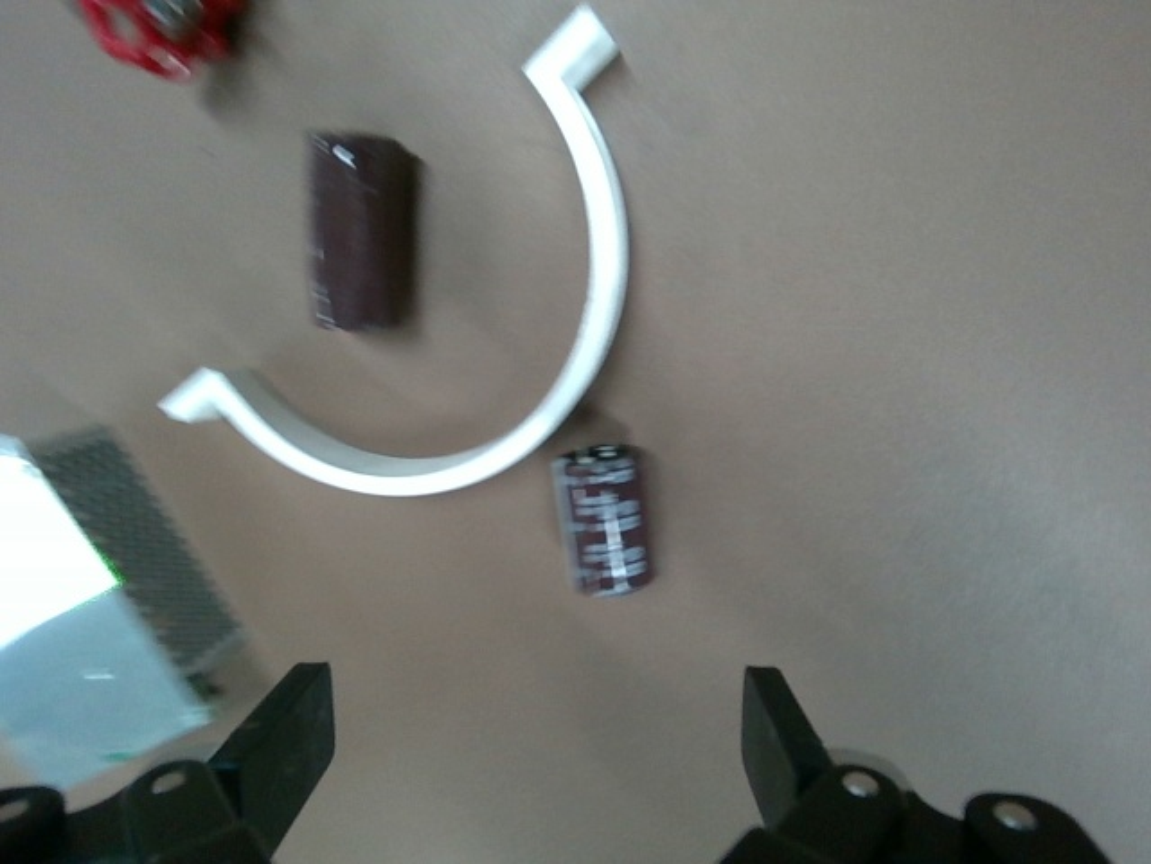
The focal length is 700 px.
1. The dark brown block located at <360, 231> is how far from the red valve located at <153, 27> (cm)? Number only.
8
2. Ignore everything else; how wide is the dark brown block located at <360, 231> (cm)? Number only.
4
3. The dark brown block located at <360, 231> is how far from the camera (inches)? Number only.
9
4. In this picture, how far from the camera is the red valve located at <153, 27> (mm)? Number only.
208
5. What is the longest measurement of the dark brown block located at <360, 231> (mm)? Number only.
61
